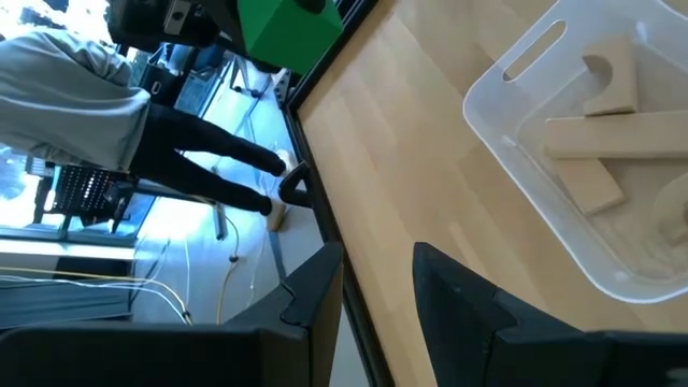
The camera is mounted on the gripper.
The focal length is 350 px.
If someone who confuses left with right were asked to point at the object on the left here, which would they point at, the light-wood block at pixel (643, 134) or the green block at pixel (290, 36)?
the light-wood block
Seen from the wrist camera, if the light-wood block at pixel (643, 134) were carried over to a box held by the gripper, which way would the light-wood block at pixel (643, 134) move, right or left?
left
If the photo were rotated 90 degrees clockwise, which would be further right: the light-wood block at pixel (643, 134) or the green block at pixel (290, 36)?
the green block
